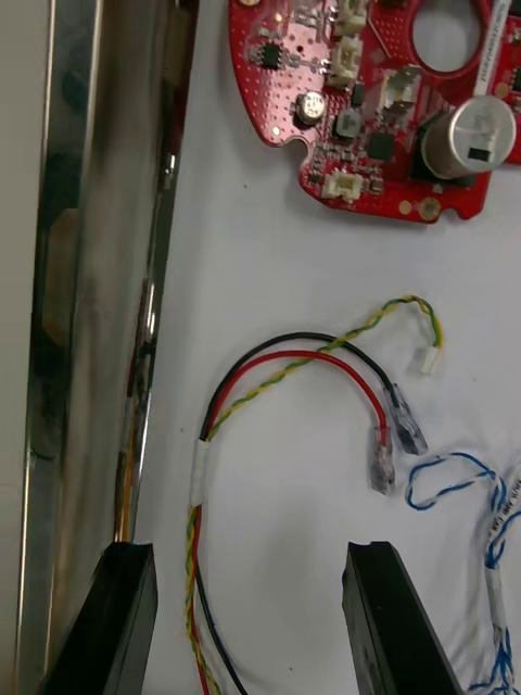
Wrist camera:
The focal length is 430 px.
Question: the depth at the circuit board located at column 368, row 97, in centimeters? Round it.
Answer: 11

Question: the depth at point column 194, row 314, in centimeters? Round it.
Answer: 13

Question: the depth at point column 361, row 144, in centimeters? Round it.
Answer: 11

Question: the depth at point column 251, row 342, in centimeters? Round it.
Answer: 13

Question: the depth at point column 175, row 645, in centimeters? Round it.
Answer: 16

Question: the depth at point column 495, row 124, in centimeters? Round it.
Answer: 9

